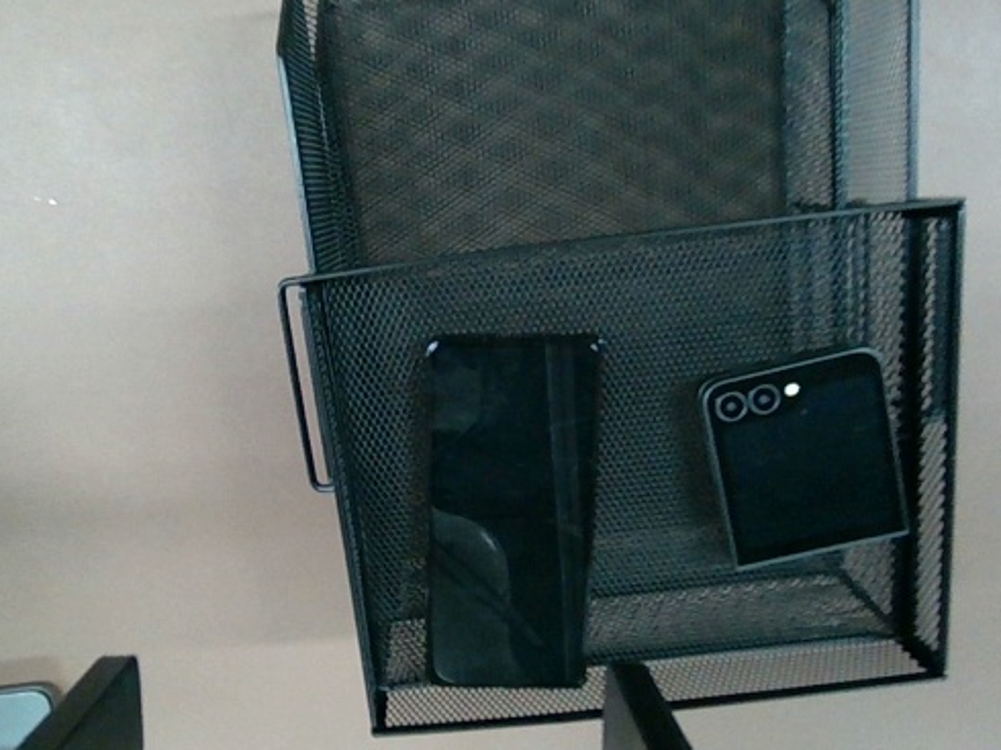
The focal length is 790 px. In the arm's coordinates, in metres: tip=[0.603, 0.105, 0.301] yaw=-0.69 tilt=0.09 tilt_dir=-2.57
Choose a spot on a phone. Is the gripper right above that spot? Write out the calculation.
Phone: at (801, 436)
Spot straight below the gripper: (412, 455)
Offset right in the image ≈ 0.158 m
Offset up in the image ≈ 0.010 m
Image right, in the arm's axes = (cos(yaw), sin(yaw)) = (cos(-0.69), sin(-0.69)) = (0.771, -0.637)
Image up, in the arm's axes = (-sin(yaw), cos(yaw)) = (0.637, 0.771)
Move = offset right × image right + offset up × image up = 0.158 × (0.771, -0.637) + 0.010 × (0.637, 0.771) = (0.128, -0.093) m
Target = tip + move = (0.603, 0.105) + (0.128, -0.093) = (0.731, 0.012) m
Length of the move = √(0.128² + (-0.093)²) = 0.158 m
Lined up (within 0.02 m)? 0.158 ≥ 0.02, so no
